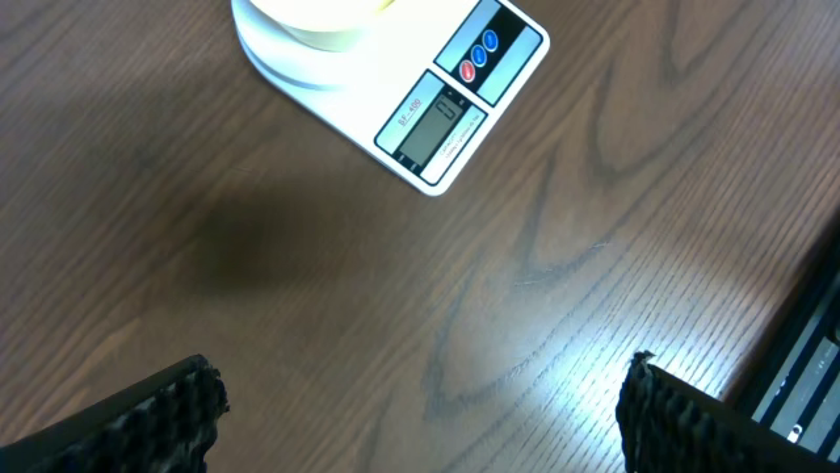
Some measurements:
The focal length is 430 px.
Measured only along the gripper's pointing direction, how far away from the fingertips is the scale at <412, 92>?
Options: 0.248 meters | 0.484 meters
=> 0.248 meters
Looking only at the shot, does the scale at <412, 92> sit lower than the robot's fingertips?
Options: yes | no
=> no
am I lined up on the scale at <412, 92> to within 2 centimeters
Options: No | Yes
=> No
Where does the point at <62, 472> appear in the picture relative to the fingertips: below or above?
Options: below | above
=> below
